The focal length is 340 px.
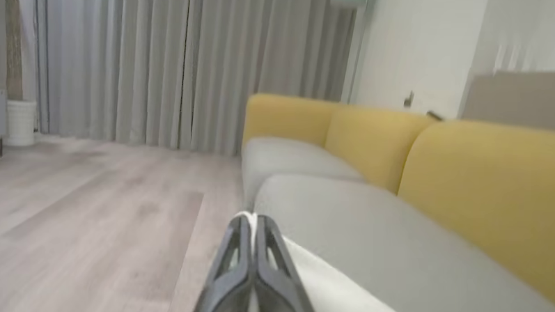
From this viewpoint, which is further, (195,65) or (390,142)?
(195,65)

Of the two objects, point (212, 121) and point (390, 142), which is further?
point (212, 121)

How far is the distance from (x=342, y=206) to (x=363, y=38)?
2.469 m

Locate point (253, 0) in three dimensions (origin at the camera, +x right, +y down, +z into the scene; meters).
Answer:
(-0.228, -1.438, 3.339)

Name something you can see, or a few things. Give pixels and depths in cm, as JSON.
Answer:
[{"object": "curtains", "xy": [195, 38], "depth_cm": 331.7}]

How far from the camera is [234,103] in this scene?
3462 millimetres

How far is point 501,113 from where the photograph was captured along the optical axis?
4.803ft

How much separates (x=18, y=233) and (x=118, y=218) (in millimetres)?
417

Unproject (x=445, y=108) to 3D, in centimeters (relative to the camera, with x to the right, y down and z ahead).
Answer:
(84.5, -23.6, 182.4)

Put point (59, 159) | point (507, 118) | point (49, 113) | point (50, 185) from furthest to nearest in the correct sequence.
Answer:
point (49, 113) > point (59, 159) > point (50, 185) > point (507, 118)

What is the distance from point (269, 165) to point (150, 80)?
214.4 centimetres

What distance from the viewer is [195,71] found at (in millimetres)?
3363

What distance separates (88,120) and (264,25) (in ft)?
6.401

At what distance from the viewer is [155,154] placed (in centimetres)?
308.7

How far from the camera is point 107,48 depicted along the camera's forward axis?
10.553 feet

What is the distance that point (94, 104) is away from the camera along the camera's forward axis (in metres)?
3.270

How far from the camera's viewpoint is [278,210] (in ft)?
3.410

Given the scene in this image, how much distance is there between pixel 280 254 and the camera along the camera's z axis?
0.290 feet
